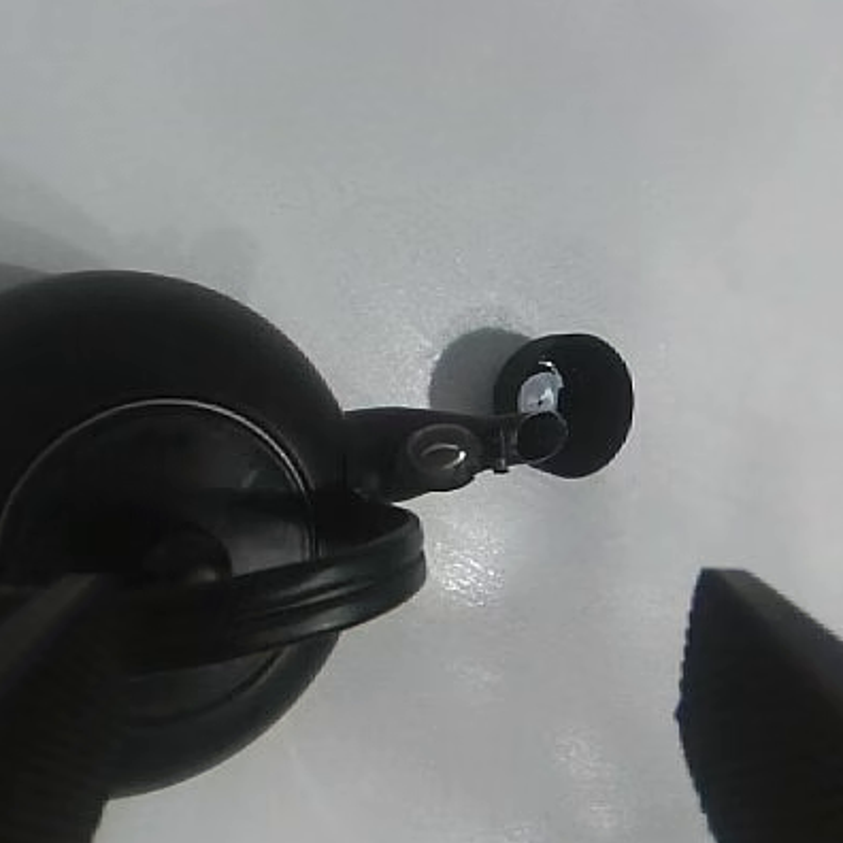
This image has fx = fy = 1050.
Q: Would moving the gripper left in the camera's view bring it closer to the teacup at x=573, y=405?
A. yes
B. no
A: B
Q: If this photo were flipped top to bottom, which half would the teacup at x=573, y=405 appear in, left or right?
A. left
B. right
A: B
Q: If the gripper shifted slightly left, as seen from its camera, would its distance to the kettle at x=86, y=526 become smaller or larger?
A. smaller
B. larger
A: A
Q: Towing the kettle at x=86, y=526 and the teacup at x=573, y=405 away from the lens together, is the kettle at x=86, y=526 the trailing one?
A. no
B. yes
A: B
